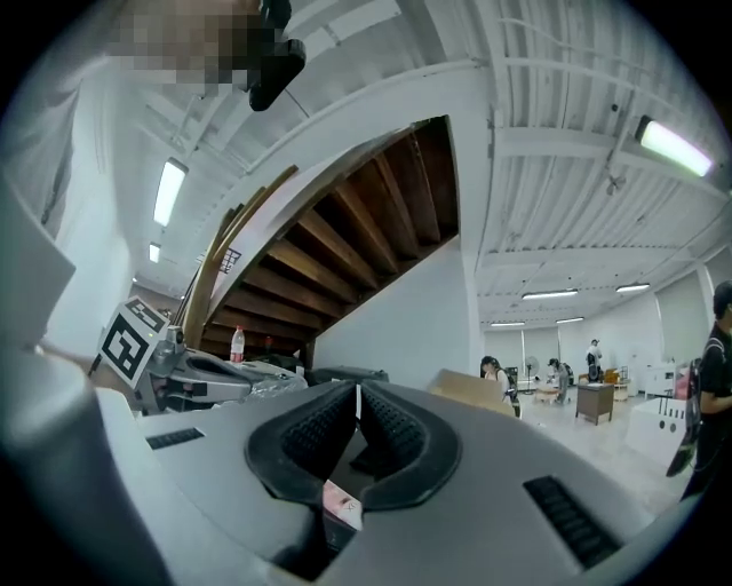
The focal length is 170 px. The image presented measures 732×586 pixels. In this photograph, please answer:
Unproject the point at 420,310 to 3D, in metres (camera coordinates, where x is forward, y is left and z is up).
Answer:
(1.680, -0.566, -0.182)

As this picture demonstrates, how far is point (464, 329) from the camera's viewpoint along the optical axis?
1.484m

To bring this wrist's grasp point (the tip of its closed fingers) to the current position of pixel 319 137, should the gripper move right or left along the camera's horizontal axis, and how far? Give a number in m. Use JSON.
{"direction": "left", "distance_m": 0.246}

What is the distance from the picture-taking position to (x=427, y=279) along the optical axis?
1731mm

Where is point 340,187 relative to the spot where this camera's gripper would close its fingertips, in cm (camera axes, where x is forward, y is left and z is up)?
(77.0, 12.7, 64.9)

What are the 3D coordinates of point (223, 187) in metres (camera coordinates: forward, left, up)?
(1.243, 1.373, 1.033)

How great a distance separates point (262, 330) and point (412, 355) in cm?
147.6

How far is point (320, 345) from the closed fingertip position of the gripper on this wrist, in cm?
208.9

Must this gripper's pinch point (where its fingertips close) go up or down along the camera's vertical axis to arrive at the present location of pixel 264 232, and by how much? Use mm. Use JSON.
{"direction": "up", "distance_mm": 419}

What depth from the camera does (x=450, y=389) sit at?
1.019 meters

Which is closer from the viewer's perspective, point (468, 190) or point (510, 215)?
point (468, 190)

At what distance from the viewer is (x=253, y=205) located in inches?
40.34

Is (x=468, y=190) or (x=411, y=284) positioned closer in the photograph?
(x=468, y=190)

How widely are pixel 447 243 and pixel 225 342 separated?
8.454 ft

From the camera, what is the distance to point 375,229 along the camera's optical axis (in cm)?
129.1

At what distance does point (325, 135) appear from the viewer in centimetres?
75.7

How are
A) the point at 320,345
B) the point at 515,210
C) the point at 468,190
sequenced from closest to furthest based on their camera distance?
the point at 468,190
the point at 515,210
the point at 320,345

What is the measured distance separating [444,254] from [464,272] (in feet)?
0.962

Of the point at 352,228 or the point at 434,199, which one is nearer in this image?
the point at 352,228

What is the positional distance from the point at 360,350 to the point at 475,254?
1.678 meters

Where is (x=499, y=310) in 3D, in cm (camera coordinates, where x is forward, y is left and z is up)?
(401.4, -371.9, -49.6)

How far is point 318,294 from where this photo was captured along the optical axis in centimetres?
163.2

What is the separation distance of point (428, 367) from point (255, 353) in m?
1.765

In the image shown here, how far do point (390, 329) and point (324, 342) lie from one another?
844 mm

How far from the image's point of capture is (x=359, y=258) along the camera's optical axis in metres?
1.484

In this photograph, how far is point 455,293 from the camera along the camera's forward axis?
1.601 metres

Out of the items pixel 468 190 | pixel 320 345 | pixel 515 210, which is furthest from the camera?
pixel 320 345
